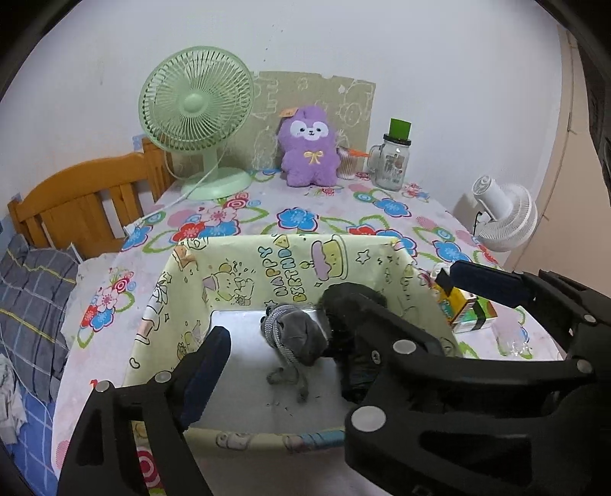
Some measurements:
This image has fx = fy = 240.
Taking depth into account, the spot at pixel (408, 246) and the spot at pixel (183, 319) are 0.341 metres apart.
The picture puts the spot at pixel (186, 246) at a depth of 0.176 metres.
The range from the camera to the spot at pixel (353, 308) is 0.098 metres.
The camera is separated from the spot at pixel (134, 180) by 0.500 metres.
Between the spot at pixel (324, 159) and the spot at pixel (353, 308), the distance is 0.473 metres.
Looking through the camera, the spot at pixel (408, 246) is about 0.365 metres away.
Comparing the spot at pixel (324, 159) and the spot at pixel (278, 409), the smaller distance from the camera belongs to the spot at pixel (278, 409).
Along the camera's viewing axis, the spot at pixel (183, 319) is 0.160 metres out.
